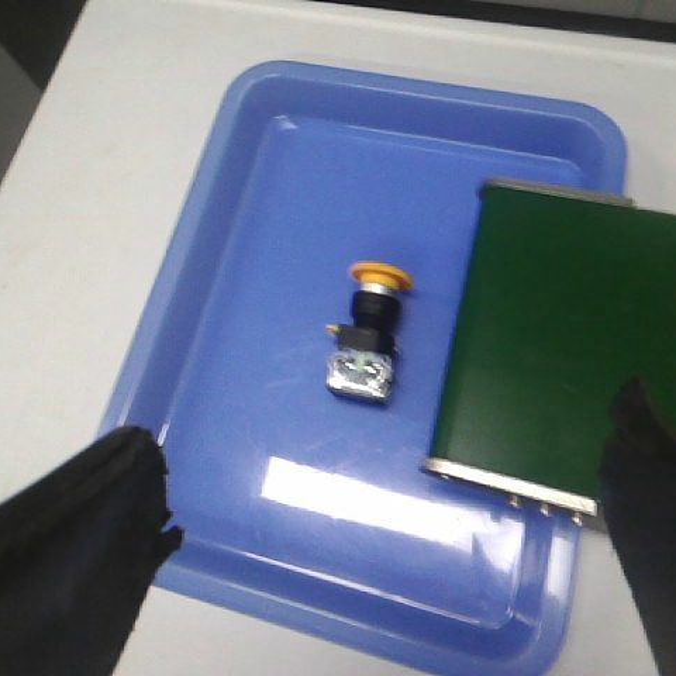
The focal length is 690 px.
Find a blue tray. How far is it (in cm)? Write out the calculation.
Pixel: (321, 534)
Edges: (319, 634), (398, 79)
Apparent size = √((398 − 319)² + (634 − 79)²) = 561 px
Real size ≈ 33.0 cm
Depth = focal length × real size ÷ apparent size = 690 × 33.0 ÷ 561 = 40.6 cm
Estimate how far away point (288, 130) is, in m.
0.482
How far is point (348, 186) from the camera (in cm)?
46.1
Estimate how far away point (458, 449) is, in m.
0.324
